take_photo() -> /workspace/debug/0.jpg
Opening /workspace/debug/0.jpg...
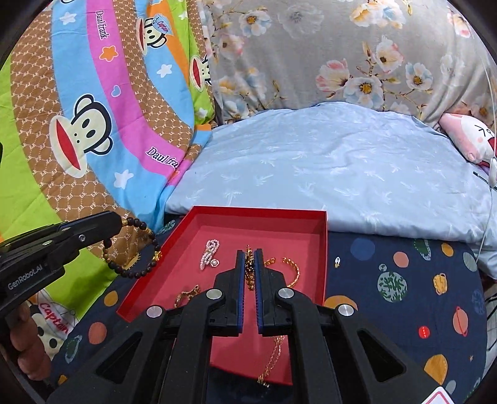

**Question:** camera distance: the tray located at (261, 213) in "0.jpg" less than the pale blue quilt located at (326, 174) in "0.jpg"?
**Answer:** yep

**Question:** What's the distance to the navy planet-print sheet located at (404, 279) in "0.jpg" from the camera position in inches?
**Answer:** 7.8

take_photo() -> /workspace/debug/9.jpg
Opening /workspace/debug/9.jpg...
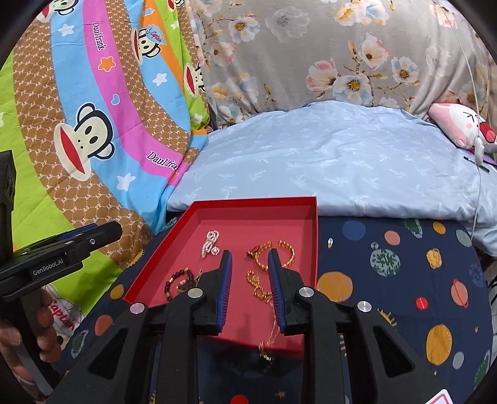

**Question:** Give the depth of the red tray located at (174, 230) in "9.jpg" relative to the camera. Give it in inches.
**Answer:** 12.7

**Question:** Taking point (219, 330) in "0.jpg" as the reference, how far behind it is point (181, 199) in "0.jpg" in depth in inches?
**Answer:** 13.5

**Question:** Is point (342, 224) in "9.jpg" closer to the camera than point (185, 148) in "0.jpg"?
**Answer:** yep

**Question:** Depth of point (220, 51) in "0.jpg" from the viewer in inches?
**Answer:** 30.1

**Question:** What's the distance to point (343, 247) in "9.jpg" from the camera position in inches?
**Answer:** 10.5

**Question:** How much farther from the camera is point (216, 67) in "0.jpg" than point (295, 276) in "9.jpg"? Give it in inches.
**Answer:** 28.6

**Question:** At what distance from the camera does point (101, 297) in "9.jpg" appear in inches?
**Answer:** 10.5

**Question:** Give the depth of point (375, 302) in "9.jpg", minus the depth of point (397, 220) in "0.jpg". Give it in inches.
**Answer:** -2.8

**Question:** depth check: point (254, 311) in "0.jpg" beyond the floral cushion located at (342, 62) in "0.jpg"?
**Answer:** nope

